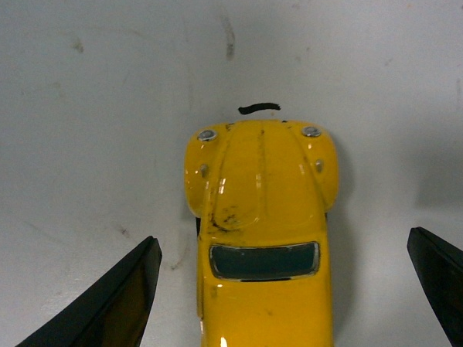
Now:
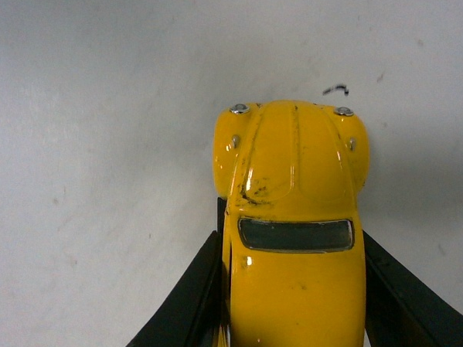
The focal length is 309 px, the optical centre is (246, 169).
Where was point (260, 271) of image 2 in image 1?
moved
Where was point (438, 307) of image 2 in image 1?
on the gripper
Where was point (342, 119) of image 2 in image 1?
moved
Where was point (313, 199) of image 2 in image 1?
moved
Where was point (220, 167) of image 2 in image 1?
moved
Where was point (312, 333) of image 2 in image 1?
out of view
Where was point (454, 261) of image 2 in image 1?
out of view
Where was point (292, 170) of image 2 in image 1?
moved
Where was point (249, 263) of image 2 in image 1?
moved
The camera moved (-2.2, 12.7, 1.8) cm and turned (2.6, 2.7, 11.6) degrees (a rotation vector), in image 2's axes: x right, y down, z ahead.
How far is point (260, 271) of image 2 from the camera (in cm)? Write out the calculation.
In image 1: it moved, so can't triangulate
Depth ≈ 7.3 cm
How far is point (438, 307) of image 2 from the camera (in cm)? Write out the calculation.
In image 1: it moves with the camera, so can't triangulate
Depth ≈ 6.4 cm
